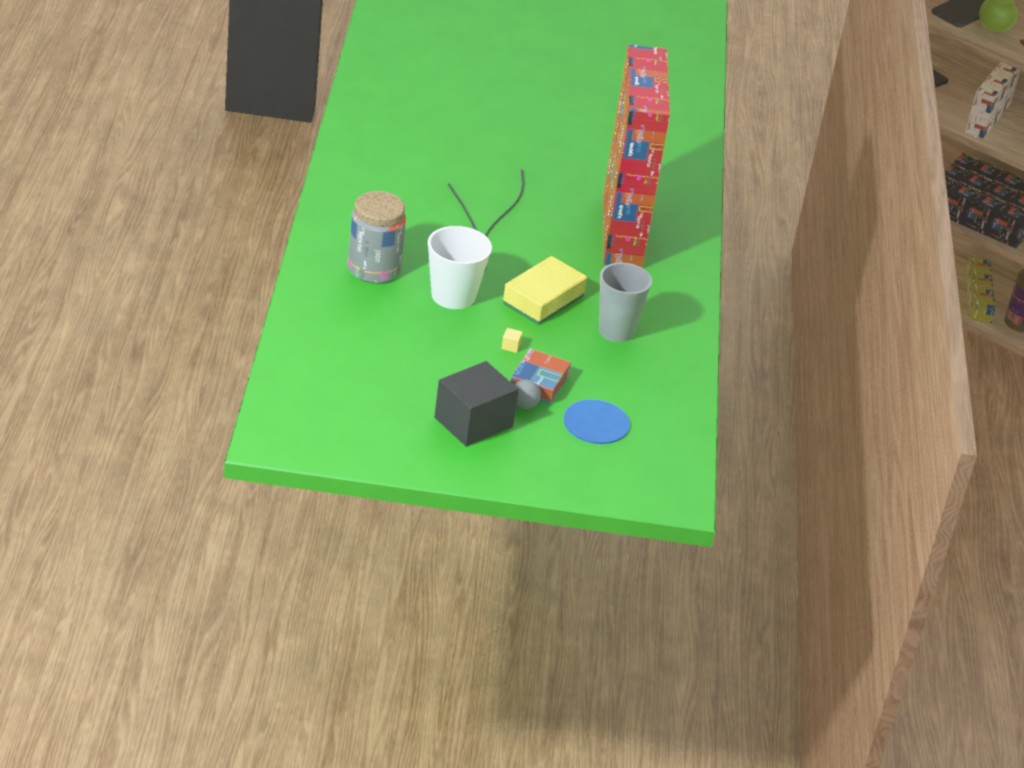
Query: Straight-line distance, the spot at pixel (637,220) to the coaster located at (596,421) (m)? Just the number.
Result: 0.38
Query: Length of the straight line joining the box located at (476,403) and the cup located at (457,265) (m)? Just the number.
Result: 0.28
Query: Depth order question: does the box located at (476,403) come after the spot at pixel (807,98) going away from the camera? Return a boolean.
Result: False
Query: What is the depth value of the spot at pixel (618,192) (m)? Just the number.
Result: 3.35
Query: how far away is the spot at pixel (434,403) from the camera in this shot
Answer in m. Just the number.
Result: 3.13
